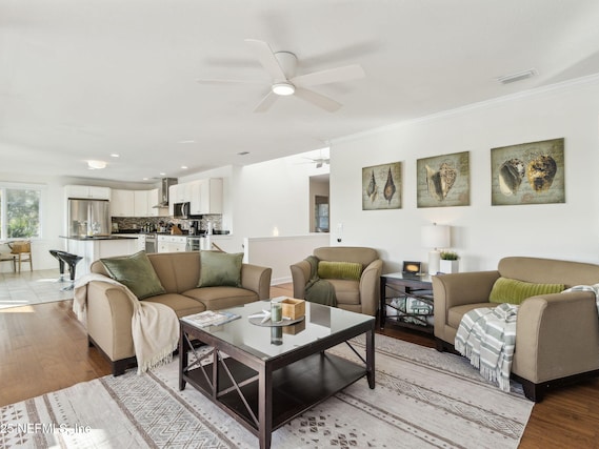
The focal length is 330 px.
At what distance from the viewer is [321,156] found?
7381 millimetres

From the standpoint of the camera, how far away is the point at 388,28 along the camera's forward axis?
85.1 inches

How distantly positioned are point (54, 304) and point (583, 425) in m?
6.11

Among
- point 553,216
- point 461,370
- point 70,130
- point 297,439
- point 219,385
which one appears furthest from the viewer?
point 70,130

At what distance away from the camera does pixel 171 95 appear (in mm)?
3328

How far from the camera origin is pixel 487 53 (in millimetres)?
2459

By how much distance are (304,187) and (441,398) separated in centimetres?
635

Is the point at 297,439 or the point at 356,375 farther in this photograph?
the point at 356,375

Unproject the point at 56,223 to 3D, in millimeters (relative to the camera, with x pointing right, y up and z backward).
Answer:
(-6371, 25, -8825)

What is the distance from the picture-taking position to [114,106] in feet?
12.0

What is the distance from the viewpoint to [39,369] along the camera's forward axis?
109 inches

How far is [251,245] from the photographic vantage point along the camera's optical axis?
6.18 meters

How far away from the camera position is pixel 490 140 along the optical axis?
137 inches

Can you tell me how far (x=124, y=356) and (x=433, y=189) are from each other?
11.8ft

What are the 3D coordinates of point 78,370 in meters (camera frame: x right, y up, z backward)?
(-1.80, -1.19, -2.73)

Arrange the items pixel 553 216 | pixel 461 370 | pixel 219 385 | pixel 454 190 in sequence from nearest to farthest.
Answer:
1. pixel 219 385
2. pixel 461 370
3. pixel 553 216
4. pixel 454 190

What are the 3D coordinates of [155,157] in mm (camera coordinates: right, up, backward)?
(-2754, 1291, -6370)

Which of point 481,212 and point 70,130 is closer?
point 481,212

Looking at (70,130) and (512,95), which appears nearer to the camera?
(512,95)

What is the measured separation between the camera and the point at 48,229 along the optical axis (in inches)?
344

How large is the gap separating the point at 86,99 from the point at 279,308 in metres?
3.00

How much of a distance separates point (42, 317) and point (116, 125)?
263 centimetres

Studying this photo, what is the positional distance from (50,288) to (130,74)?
5089 mm
